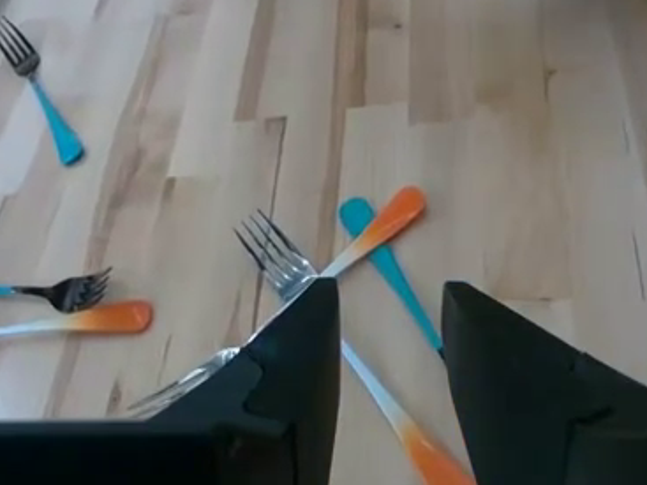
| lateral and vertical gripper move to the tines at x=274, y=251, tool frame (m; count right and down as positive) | [-0.05, 0.09] |
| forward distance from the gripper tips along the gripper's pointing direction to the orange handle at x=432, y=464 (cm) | 12 |
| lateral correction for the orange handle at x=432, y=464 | right |
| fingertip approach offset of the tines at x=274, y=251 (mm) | 229 |
